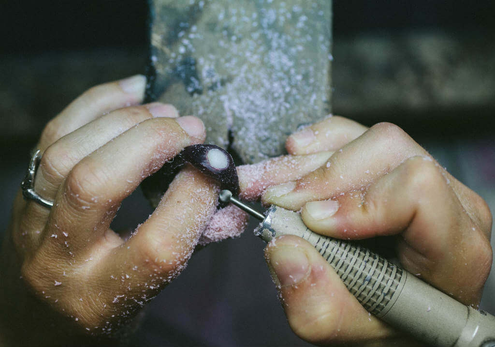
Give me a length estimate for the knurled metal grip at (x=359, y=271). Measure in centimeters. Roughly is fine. 4 centimeters.
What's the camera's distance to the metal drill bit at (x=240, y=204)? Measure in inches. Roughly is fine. 6 inches.
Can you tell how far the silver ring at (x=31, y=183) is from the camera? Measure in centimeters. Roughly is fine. 17 centimeters.
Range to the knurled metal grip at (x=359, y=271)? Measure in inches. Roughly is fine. 6 inches.
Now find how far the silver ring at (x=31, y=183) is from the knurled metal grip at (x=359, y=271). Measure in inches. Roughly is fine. 5 inches.
